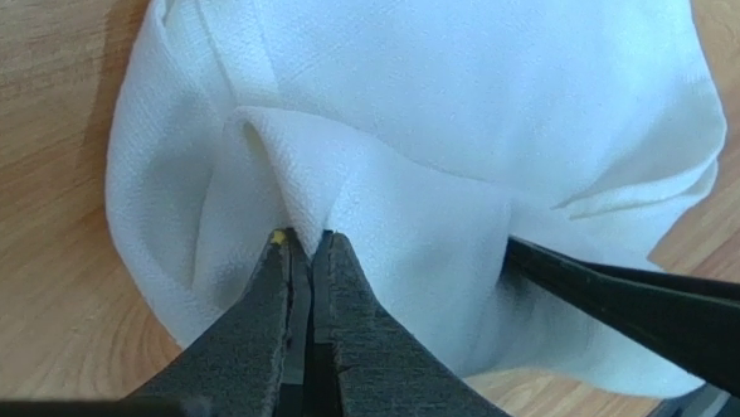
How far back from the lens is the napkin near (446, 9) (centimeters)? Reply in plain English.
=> Approximately 20.3cm.
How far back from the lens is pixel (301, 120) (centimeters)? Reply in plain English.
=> Approximately 16.3cm.
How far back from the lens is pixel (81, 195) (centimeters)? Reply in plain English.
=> Approximately 14.7cm.
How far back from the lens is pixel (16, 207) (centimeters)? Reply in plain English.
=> Approximately 13.9cm.
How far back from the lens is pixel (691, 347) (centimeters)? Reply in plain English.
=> Approximately 18.3cm.
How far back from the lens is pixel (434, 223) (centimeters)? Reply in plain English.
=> Approximately 19.2cm.
